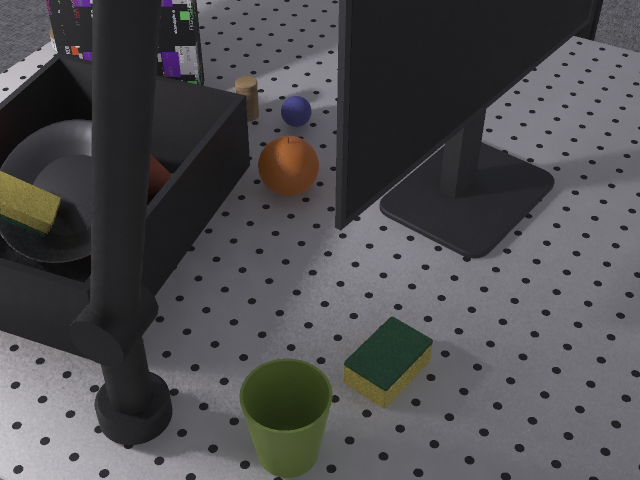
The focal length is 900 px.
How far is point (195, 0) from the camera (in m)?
1.36
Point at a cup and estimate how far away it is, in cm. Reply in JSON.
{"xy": [286, 408], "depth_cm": 94.6}
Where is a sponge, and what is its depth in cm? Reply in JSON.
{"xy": [387, 361], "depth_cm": 98.4}
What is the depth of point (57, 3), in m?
1.31
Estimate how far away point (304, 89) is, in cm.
145.0
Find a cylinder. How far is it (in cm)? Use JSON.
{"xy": [251, 93], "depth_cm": 135.0}
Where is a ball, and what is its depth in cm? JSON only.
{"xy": [296, 111], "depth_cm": 134.0}
